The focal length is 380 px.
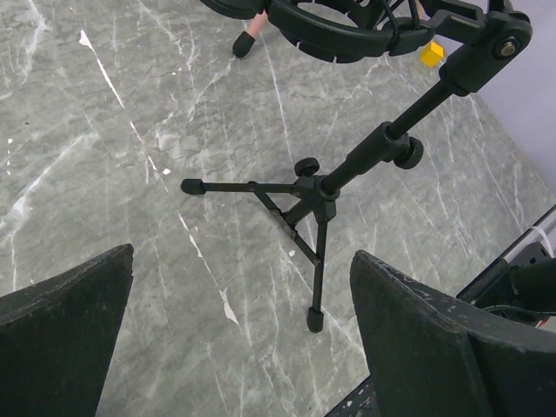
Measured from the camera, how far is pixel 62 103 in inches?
12.84

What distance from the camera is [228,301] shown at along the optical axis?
1.051 feet

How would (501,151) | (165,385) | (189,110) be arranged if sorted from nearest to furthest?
1. (165,385)
2. (189,110)
3. (501,151)

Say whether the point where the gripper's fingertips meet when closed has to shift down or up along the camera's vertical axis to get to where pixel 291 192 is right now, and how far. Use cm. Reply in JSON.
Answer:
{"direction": "up", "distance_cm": 3.2}

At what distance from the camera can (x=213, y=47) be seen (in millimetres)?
439

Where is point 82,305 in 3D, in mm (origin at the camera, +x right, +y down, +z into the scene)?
(-56, 27, 103)

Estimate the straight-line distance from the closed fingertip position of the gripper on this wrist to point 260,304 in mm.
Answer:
196

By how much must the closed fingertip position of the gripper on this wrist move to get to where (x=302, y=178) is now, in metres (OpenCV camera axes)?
(0.035, -0.043, 0.164)

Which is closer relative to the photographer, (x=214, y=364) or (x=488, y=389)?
(x=488, y=389)

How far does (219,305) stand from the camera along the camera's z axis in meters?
0.316

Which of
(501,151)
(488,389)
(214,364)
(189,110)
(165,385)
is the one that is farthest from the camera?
(501,151)

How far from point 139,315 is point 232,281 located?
84mm

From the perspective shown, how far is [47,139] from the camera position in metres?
0.307

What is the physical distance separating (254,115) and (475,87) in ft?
0.871

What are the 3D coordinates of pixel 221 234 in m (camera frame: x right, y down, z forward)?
(-0.053, 0.024, 0.344)

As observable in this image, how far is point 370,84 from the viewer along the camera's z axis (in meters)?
0.549

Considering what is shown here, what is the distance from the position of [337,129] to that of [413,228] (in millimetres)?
154

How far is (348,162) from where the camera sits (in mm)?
273

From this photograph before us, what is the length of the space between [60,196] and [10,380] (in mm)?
256

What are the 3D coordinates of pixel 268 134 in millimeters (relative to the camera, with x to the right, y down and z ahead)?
(-12, -83, 420)

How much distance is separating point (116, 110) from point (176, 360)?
0.232 m

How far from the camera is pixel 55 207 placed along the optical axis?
28.8cm

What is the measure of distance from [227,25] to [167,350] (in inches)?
15.17

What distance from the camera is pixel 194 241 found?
1.081 feet

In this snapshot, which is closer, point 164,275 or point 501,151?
point 164,275

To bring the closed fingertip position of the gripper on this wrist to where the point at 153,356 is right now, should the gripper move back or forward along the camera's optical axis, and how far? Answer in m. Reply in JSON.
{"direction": "forward", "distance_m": 0.128}

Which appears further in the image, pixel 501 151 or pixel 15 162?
pixel 501 151
